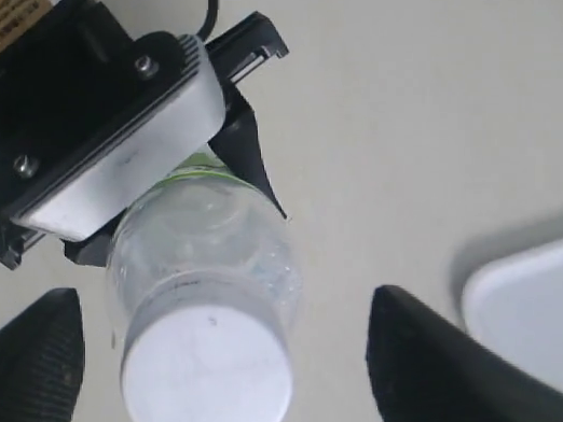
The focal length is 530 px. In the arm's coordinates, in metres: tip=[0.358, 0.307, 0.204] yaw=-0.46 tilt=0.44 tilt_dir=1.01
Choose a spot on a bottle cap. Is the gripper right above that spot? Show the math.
Bottle cap: pixel (207, 377)
Where the gripper would land: (228, 328)
Gap right in the image ~ -0.005 m
Gap up in the image ~ -0.009 m
Image right, in the arm's axes = (cos(yaw), sin(yaw)) = (cos(-0.46), sin(-0.46)) = (0.896, -0.444)
Image up, in the arm's axes = (-sin(yaw), cos(yaw)) = (0.444, 0.896)
Move = gap right * image right + gap up * image up = -0.005 * (0.896, -0.444) + (-0.009) * (0.444, 0.896) = (-0.008, -0.006) m
New position = tip + move = (0.358, 0.307) + (-0.008, -0.006) = (0.350, 0.301) m
Length of the move = sqrt((-0.008)**2 + (-0.006)**2) = 0.010 m
Lined up (within 0.02 m)? 0.010 < 0.02, so yes
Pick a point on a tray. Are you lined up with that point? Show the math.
Tray: pixel (525, 297)
Where the gripper would land: (228, 328)
Gap right in the image ~ 0.223 m
Gap up in the image ~ -0.022 m, ignoring height (the point only appears above the landing spot because of the viewpoint)
Image right, in the arm's axes = (cos(yaw), sin(yaw)) = (cos(-0.46), sin(-0.46)) = (0.896, -0.444)
Image up, in the arm's axes = (-sin(yaw), cos(yaw)) = (0.444, 0.896)
Move = gap right * image right + gap up * image up = 0.223 * (0.896, -0.444) + (-0.022) * (0.444, 0.896) = (0.190, -0.119) m
New position = tip + move = (0.358, 0.307) + (0.190, -0.119) = (0.548, 0.188) m
Length of the move = sqrt(0.190**2 + (-0.119)**2) = 0.224 m
Lined up (within 0.02 m)? 0.224 >= 0.02, so no
